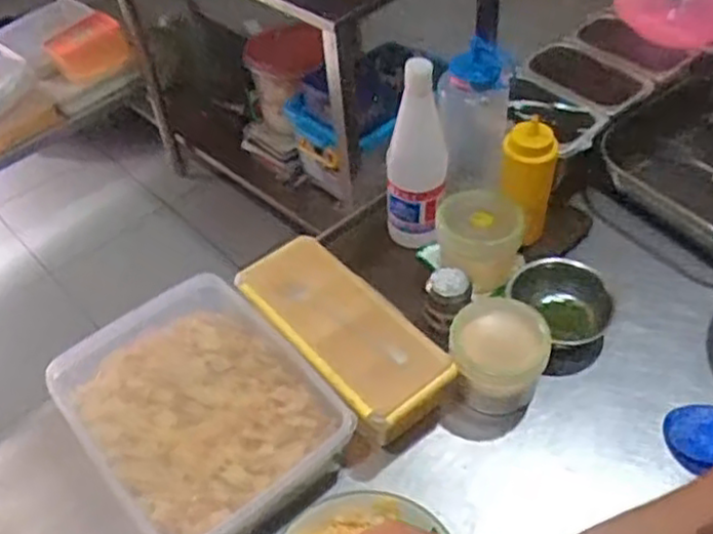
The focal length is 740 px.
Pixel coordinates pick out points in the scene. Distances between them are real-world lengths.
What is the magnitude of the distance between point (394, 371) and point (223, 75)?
4.977 ft

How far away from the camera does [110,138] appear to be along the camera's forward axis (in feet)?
7.07

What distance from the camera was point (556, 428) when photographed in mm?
778

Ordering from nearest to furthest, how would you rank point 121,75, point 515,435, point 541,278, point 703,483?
point 703,483
point 515,435
point 541,278
point 121,75

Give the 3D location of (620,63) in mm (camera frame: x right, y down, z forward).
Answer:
(362, -280, 1022)

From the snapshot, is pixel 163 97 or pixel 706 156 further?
pixel 163 97

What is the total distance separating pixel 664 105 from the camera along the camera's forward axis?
3.587 ft

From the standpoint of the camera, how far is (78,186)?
2.10 metres

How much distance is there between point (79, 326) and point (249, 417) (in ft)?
4.32

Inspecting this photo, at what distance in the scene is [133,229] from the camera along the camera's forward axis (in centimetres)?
205.9

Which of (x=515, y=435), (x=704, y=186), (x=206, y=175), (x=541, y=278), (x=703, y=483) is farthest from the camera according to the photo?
(x=206, y=175)

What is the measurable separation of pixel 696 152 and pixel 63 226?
1656 mm

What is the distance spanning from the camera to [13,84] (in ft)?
5.57

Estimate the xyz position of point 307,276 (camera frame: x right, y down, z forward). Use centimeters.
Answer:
(-5.5, 1.0, 82.3)

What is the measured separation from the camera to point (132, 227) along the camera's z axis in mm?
2065

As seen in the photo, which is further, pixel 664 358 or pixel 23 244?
pixel 23 244

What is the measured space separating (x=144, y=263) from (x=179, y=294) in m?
1.25

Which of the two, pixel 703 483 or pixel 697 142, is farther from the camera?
pixel 697 142

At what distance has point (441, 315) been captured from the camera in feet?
2.75

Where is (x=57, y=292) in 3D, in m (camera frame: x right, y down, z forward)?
(-0.799, 0.069, 1.976)

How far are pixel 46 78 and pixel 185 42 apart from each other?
1.294 ft

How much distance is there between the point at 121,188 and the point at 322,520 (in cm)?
162.8

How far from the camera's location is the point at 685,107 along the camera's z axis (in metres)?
1.15
